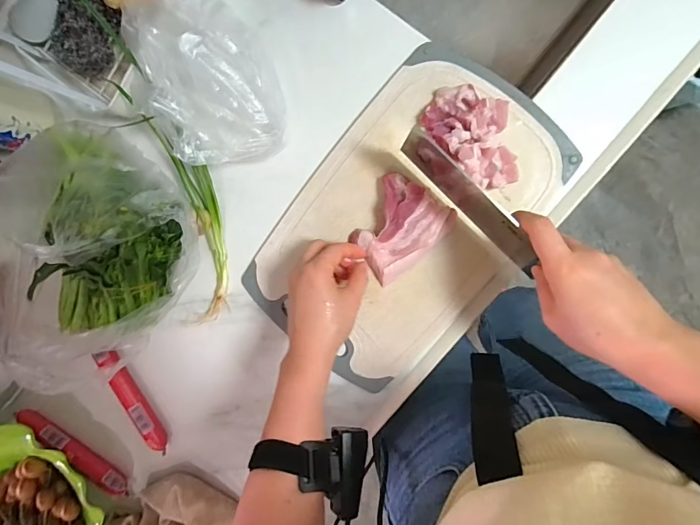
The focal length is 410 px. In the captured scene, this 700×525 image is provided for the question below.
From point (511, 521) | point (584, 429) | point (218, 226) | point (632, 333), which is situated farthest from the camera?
point (218, 226)

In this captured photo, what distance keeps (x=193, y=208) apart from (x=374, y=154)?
0.21 metres

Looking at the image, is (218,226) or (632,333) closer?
(632,333)

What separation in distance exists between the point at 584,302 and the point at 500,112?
20.3 cm

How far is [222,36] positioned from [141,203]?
18.0 centimetres

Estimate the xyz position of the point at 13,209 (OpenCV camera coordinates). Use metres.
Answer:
(-0.284, -0.045, 0.322)

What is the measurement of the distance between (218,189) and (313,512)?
0.33m

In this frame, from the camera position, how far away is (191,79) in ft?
1.22

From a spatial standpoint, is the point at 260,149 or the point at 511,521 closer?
the point at 511,521

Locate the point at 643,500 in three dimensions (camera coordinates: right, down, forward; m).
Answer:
(0.149, 0.122, 0.225)

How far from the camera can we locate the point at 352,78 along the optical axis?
438 millimetres

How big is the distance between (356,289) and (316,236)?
8.6 centimetres

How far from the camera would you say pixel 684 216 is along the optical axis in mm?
1163

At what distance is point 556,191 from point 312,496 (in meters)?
0.36

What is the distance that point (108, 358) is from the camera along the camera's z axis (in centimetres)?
47.1

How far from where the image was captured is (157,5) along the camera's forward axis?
35.8 centimetres

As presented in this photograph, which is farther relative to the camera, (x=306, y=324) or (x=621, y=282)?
(x=306, y=324)

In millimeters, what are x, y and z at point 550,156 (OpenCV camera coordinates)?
(198, -106, 414)

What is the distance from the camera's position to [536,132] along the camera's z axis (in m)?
0.41

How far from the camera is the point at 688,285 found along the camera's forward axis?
1.19 meters

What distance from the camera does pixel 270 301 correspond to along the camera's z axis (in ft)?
1.50

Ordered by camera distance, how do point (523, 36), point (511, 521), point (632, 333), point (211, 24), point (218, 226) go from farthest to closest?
1. point (523, 36)
2. point (218, 226)
3. point (211, 24)
4. point (632, 333)
5. point (511, 521)

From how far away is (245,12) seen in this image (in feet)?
1.37
